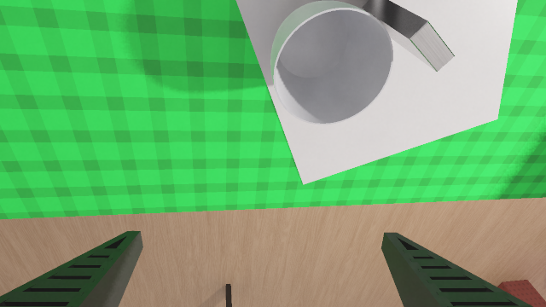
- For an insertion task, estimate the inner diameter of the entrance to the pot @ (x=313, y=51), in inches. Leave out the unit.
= 4.2
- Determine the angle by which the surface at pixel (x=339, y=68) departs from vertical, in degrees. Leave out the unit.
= 22
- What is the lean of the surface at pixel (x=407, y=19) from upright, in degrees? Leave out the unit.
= 0
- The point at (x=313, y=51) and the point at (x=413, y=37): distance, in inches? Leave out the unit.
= 4.8
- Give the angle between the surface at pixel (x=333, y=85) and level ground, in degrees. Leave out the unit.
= 74
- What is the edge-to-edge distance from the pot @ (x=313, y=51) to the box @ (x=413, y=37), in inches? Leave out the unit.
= 0.3
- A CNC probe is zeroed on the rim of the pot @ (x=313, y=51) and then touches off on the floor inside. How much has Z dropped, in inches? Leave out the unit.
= 3.0
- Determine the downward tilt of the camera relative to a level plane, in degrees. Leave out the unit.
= 51
